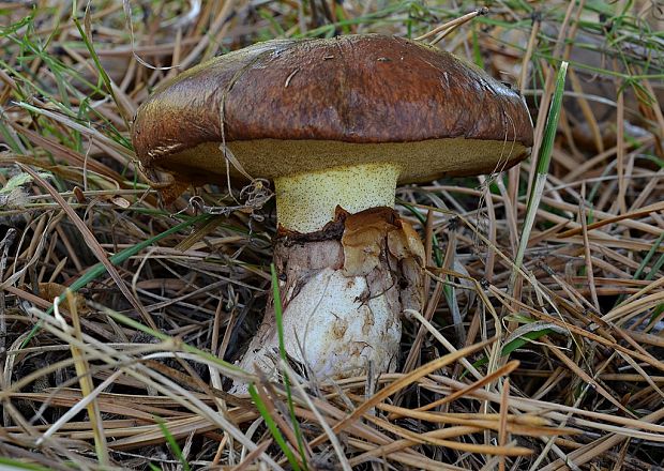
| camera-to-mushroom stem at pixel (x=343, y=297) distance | 8.9 in |
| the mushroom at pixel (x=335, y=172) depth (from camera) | 9.0 in |
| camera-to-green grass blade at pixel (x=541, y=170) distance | 9.3 in |
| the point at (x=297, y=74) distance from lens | 7.9 in |
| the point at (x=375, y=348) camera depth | 8.8 in |
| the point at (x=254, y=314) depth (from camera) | 10.1 in |
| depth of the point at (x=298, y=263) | 9.2 in |
